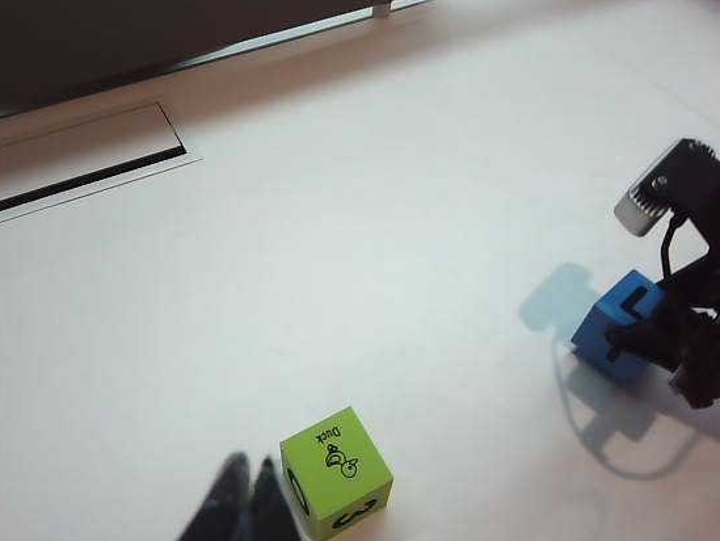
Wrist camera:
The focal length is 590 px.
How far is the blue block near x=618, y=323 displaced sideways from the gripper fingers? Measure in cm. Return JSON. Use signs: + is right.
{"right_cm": 21.9}
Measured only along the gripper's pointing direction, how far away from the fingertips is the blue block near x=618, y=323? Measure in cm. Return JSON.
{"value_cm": 27.3}
